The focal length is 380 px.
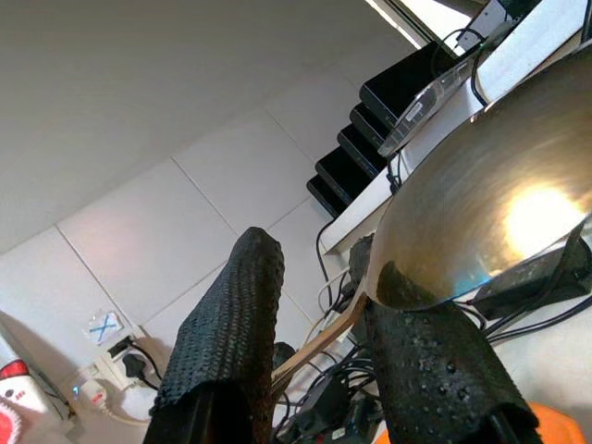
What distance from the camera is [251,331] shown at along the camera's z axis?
0.063 metres

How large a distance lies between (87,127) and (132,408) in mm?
650

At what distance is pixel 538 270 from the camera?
1.360ft

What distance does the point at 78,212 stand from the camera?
836mm

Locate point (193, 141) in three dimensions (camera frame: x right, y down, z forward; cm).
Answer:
(-26.2, -18.9, 93.6)

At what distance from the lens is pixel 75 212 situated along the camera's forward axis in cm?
83.5

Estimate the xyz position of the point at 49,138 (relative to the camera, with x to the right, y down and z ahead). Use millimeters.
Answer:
(-590, -185, 871)

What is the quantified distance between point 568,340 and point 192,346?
402 millimetres

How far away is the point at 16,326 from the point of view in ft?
2.392

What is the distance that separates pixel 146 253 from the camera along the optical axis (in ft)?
2.733

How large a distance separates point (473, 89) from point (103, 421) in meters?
0.813

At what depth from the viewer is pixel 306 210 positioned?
0.933m

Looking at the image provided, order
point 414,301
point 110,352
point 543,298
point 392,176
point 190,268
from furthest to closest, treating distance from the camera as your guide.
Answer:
point 190,268
point 110,352
point 392,176
point 543,298
point 414,301

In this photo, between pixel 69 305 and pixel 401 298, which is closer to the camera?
pixel 401 298

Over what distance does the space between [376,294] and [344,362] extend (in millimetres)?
541

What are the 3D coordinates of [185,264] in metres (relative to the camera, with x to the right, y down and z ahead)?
(-0.255, 0.110, 0.840)

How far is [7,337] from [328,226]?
0.672 meters

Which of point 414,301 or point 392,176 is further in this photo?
point 392,176

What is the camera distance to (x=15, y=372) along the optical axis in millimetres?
634

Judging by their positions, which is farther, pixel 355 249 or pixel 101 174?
pixel 101 174

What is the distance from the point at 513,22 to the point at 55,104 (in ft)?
3.180

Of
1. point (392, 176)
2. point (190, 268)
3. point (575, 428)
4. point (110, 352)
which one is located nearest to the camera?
point (575, 428)

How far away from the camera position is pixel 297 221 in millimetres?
918
